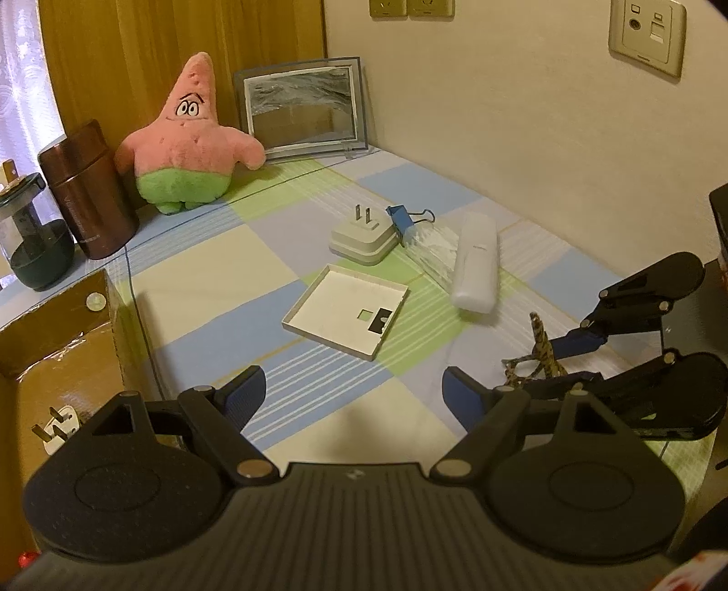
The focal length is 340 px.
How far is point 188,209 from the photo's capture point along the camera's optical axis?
1.520 ft

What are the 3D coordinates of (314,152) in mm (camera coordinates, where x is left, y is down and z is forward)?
(69, -233, 549)

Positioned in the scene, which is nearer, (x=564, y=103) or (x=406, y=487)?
(x=406, y=487)

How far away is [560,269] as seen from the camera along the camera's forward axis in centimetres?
33.0

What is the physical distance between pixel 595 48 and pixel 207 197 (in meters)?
0.533

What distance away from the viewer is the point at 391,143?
553mm

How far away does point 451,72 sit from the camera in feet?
1.252

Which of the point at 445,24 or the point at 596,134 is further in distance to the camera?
the point at 445,24

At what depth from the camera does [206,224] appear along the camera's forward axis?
429 millimetres

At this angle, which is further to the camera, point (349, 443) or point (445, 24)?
point (445, 24)

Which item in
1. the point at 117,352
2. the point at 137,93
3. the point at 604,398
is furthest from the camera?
the point at 137,93

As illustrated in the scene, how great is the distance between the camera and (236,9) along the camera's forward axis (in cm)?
39.6

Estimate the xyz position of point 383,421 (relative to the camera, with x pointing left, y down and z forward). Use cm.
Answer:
(-2.1, 9.4, 22.9)

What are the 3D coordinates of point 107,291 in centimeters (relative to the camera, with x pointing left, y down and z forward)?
(23.2, 0.2, 25.9)

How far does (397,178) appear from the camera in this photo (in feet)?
1.597

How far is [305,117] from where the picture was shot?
0.517 metres

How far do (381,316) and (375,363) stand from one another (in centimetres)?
4.9

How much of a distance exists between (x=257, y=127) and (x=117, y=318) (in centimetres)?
40.0

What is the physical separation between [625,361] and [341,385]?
0.860 ft

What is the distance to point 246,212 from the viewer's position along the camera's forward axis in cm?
44.3

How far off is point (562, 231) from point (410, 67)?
1.057ft

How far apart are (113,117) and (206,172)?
205mm

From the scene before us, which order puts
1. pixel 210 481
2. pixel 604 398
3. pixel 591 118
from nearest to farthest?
pixel 210 481 < pixel 604 398 < pixel 591 118
